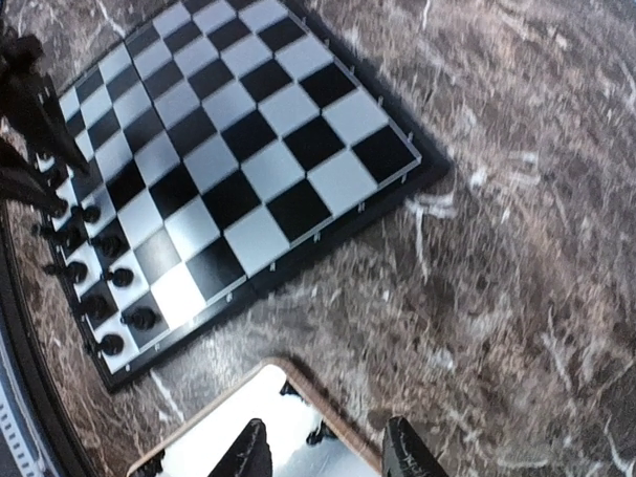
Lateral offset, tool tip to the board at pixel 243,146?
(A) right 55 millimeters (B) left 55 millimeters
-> (B) left 55 millimeters
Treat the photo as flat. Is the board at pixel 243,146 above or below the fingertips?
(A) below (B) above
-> (B) above
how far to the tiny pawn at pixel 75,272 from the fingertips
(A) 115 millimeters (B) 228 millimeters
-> (B) 228 millimeters
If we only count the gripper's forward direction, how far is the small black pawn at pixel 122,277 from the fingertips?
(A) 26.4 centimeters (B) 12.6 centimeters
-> (B) 12.6 centimeters
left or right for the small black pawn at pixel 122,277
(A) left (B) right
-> (A) left
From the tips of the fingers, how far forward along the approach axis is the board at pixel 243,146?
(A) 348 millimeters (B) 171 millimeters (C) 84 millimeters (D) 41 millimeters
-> (B) 171 millimeters
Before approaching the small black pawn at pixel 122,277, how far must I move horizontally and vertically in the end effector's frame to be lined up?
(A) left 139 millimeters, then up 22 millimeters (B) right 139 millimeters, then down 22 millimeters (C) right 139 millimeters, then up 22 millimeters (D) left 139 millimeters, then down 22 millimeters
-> (D) left 139 millimeters, then down 22 millimeters
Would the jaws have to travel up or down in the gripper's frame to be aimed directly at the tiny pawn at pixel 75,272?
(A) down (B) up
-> (A) down
